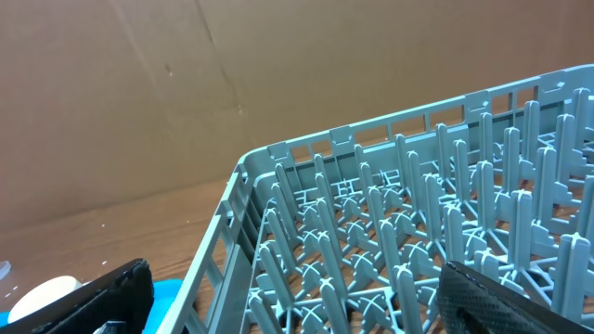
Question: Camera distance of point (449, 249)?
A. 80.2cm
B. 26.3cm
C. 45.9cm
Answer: B

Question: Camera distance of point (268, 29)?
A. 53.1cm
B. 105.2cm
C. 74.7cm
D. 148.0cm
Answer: A

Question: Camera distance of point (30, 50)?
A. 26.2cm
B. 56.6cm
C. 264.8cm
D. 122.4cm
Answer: B

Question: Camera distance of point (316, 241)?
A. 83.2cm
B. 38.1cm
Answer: B

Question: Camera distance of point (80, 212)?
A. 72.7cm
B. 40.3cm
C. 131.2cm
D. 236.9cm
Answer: A

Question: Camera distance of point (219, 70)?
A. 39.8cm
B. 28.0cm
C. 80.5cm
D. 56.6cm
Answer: D

